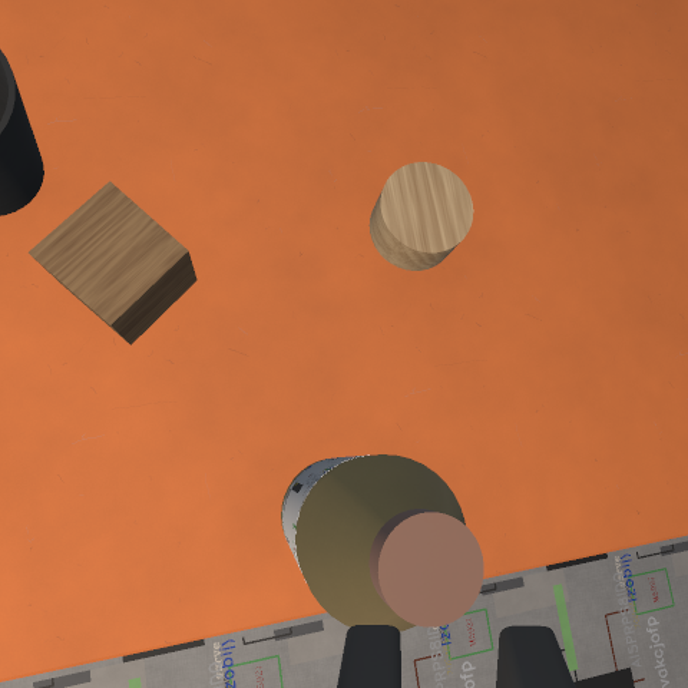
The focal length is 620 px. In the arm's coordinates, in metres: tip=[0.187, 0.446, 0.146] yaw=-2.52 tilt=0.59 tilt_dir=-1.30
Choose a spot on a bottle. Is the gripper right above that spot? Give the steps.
Bottle: pixel (404, 553)
Going straight down, the gripper lands at: (364, 586)
Error right in the picture ≈ 0.006 m
Error up in the picture ≈ 0.013 m
Picture right, in the arm's axes = (cos(yaw), sin(yaw)) = (cos(-2.52), sin(-2.52)) = (-0.813, -0.582)
Picture up, in the arm's axes = (-sin(yaw), cos(yaw)) = (0.582, -0.813)
Move = error right · picture right + error up · picture up = 0.006 · (-0.813, -0.582) + 0.013 · (0.582, -0.813) = (0.003, -0.014) m
Target = tip + move = (0.187, 0.446) + (0.003, -0.014) = (0.190, 0.432) m
Length of the move = √(0.003² + (-0.014)²) = 0.014 m
Lined up (within 0.02 m)? 0.014 < 0.02, so yes
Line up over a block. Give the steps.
Block: pixel (118, 263)
Going straight down, the gripper lands at: (364, 586)
Error right in the picture ≈ -0.104 m
Error up in the picture ≈ 0.138 m
Picture right, in the arm's axes = (cos(yaw), sin(yaw)) = (cos(-2.52), sin(-2.52)) = (-0.813, -0.582)
Picture up, in the arm's axes = (-sin(yaw), cos(yaw)) = (0.582, -0.813)
Move = error right · picture right + error up · picture up = -0.104 · (-0.813, -0.582) + 0.138 · (0.582, -0.813) = (0.165, -0.052) m
Target = tip + move = (0.187, 0.446) + (0.165, -0.052) = (0.352, 0.394) m
Length of the move = √(0.165² + (-0.052)²) = 0.173 m
Lined up to begin with (within 0.02 m)? 0.173 ≥ 0.02, so no
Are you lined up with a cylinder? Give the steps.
Cylinder: pixel (420, 215)
Going straight down, the gripper lands at: (364, 586)
Error right in the picture ≈ 0.059 m
Error up in the picture ≈ 0.182 m
Picture right, in the arm's axes = (cos(yaw), sin(yaw)) = (cos(-2.52), sin(-2.52)) = (-0.813, -0.582)
Picture up, in the arm's axes = (-sin(yaw), cos(yaw)) = (0.582, -0.813)
Move = error right · picture right + error up · picture up = 0.059 · (-0.813, -0.582) + 0.182 · (0.582, -0.813) = (0.058, -0.182) m
Target = tip + move = (0.187, 0.446) + (0.058, -0.182) = (0.245, 0.264) m
Length of the move = √(0.058² + (-0.182)²) = 0.191 m
Lined up (within 0.02 m)? 0.191 ≥ 0.02, so no
